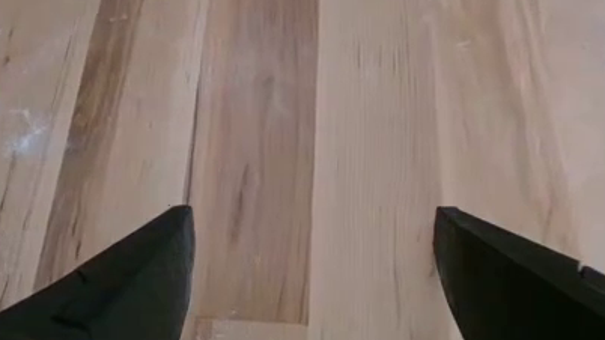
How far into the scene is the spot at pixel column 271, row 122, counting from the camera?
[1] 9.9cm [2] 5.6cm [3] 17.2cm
3
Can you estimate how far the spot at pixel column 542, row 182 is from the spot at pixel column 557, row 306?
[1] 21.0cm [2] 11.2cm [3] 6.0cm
2
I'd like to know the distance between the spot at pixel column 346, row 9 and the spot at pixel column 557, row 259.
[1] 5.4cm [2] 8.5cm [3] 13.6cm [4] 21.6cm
3
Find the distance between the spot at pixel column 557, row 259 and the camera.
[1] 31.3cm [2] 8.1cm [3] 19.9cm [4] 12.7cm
2
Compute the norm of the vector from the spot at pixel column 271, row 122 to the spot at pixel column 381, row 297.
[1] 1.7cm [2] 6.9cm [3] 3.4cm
2
